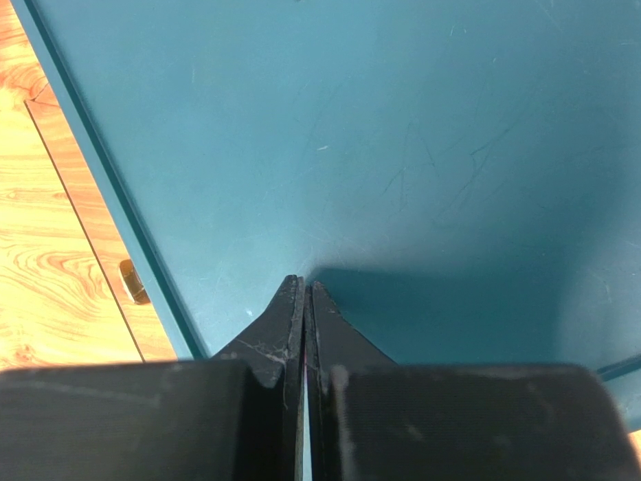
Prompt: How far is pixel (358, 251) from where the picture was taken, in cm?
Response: About 14 cm.

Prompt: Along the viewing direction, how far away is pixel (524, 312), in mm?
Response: About 125 mm.

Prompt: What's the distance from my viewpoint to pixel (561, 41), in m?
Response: About 0.12 m.

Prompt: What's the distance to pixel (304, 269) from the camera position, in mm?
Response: About 152 mm.

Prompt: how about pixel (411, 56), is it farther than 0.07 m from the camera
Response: Yes.

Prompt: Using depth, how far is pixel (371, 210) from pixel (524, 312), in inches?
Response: About 2 in.

